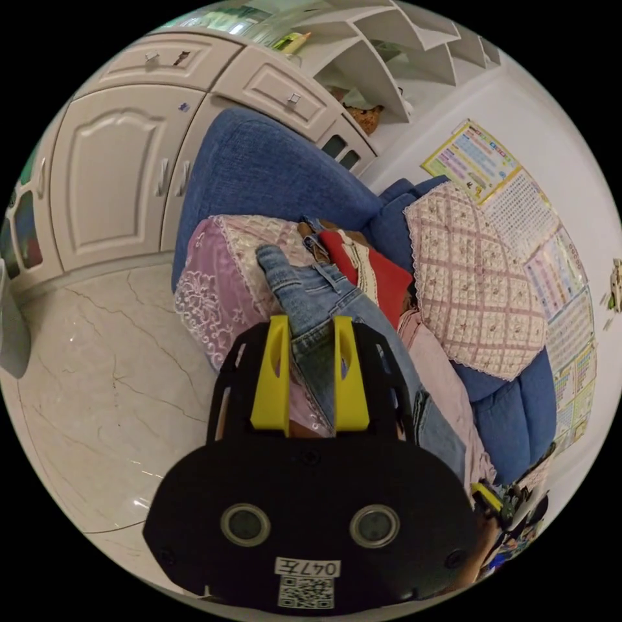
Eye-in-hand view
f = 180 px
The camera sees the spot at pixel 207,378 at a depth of 59 centimeters.
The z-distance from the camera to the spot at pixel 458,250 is 55 centimeters.
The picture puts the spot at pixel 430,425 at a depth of 30 centimeters.
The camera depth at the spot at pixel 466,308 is 55 centimeters.
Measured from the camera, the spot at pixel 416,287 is 62 centimeters away.
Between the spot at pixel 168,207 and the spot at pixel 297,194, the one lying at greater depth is the spot at pixel 168,207.
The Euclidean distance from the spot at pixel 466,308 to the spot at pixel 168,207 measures 117 centimeters.
